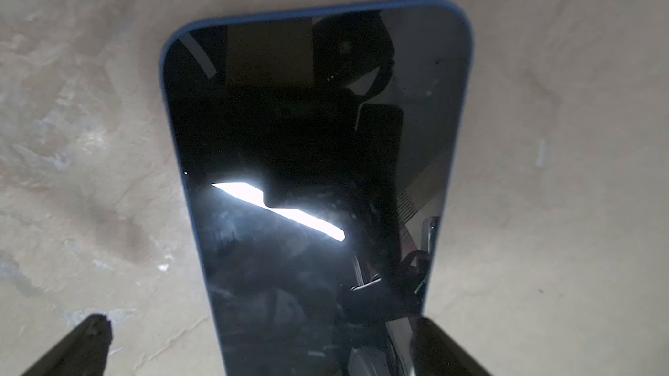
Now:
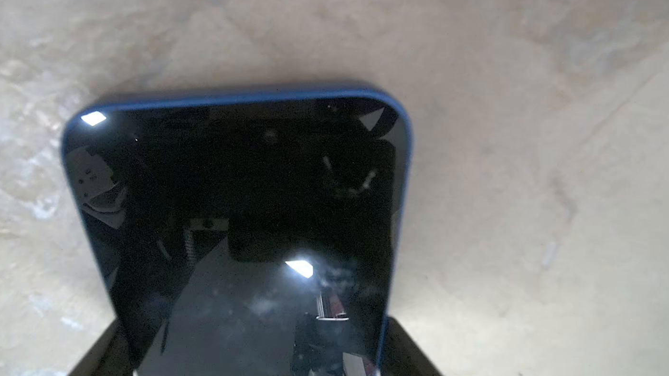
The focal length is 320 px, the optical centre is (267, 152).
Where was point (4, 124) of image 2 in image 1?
[20, 91]
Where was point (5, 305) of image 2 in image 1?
[49, 253]
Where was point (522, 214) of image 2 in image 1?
[499, 113]
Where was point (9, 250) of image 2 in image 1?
[43, 202]
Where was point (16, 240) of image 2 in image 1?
[47, 193]
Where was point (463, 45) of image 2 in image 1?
out of view
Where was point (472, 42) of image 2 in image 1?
out of view
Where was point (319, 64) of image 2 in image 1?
out of view
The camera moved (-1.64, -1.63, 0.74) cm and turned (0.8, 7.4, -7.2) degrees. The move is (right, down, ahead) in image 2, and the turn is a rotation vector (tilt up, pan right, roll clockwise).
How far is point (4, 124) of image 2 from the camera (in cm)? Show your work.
Match in image 1: (20, 91)
Lens distortion: small
With the camera's turn undone = (20, 91) rotated by (-0.8, -7.4, 7.2) degrees = (-41, 52)
Shift in y = 52 - 124 = -72 px
Pixels from centre = 52 - 152 = -100 px
Depth = (focal length * move down - pixels from centre * move ahead) / shift = (320 * (-1.63) - (-100) * 0.74) / (-72) = (-521.6 - (-74)) / (-72) = -447.6 / (-72) = 6.2 cm
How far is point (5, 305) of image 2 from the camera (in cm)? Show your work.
Match in image 1: (49, 253)
Lens distortion: small, but non-square pixels can throw off triangulation
Depth by eye ~ 8.5 cm
